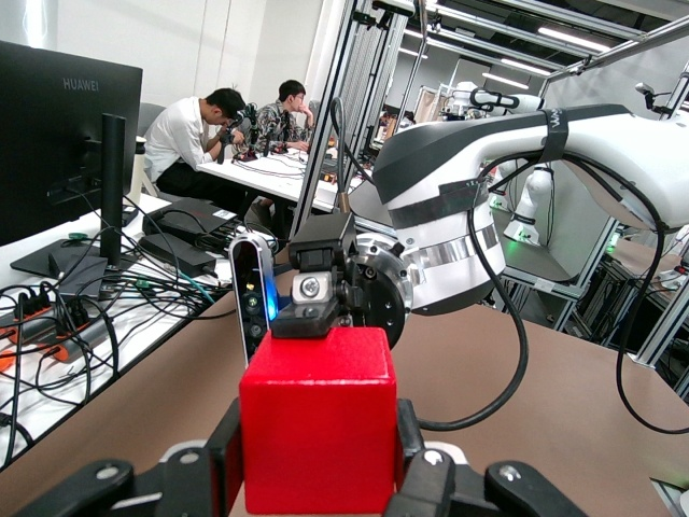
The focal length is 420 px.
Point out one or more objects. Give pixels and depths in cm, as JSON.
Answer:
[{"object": "red block", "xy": [318, 421], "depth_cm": 12.6}]

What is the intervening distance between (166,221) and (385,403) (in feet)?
3.85

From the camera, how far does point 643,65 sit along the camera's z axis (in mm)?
2108

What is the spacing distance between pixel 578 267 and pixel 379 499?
2.33m

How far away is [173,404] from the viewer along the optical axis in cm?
63.3

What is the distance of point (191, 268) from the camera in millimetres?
1041

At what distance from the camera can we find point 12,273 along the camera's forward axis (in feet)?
2.74

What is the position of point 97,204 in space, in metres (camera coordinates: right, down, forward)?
(-0.593, -0.140, 0.980)

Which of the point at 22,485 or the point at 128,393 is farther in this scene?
the point at 128,393

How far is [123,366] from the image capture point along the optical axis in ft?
2.22

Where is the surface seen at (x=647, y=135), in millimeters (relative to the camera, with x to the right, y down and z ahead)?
(267, -114, 369)

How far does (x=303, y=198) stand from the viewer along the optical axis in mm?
1420

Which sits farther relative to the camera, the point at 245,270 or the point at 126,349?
the point at 126,349

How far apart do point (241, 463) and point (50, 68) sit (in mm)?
860

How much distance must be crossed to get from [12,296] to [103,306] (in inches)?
5.92

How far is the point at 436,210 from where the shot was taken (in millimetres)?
374

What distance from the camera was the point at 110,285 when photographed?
83.2 centimetres

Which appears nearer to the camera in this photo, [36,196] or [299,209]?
[36,196]
